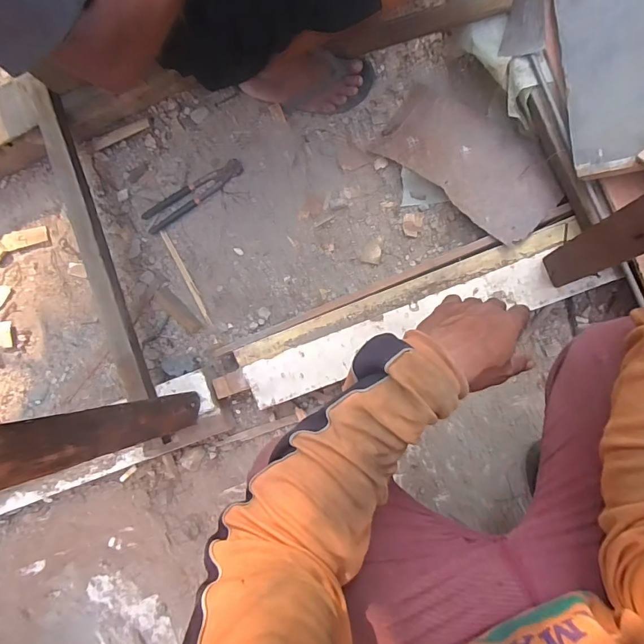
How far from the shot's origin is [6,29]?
0.420 meters

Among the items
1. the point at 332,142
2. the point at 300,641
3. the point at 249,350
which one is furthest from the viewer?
the point at 332,142

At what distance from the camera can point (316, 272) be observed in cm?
78.2

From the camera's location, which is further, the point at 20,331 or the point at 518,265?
the point at 20,331

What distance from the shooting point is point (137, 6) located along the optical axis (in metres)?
0.436

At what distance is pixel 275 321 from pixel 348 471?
1.541 ft

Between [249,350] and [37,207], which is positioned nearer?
[249,350]

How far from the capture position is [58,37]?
435mm

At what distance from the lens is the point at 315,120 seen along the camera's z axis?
806mm

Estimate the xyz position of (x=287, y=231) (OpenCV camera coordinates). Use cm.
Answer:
(-6.7, -17.3, 79.9)

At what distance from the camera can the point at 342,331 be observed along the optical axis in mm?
692

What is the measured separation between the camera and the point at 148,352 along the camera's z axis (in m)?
0.793

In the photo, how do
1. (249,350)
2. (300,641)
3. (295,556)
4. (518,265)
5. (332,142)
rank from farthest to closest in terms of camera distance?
(332,142), (249,350), (518,265), (295,556), (300,641)

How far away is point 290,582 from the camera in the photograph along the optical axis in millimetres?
287

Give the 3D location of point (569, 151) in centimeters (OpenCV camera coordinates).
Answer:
(36.0, -24.8, 60.5)

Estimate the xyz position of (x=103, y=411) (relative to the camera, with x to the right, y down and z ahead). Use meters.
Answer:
(-0.252, 0.103, 0.480)

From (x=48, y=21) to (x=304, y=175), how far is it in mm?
448

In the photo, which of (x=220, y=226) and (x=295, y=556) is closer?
(x=295, y=556)

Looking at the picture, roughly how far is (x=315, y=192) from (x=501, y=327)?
0.531m

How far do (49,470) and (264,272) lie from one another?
0.484m

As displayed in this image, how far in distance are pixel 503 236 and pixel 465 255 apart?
63mm

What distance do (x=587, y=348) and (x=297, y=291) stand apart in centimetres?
48.7

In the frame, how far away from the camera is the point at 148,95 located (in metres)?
0.802
